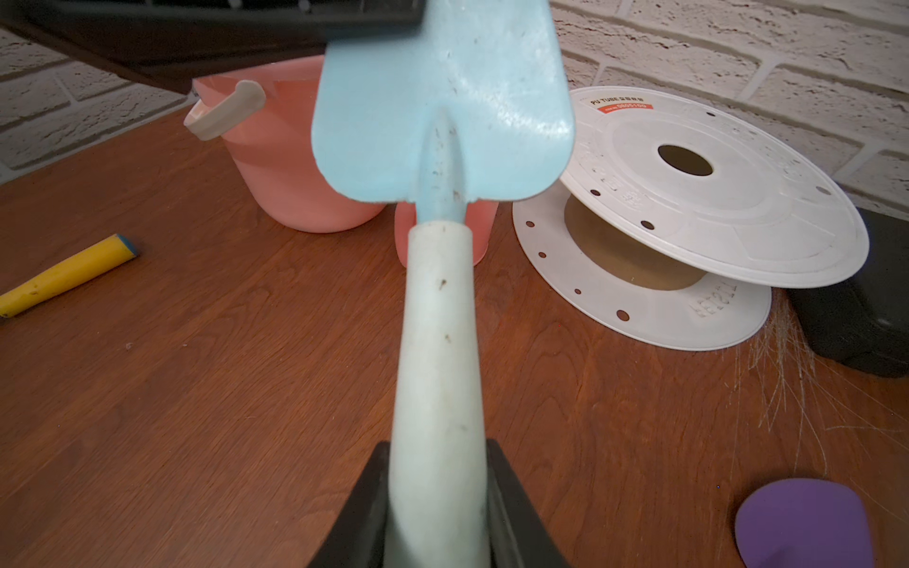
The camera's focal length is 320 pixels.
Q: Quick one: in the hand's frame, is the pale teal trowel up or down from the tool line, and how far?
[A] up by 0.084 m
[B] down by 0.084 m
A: A
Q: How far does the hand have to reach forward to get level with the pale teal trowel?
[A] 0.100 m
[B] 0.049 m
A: B
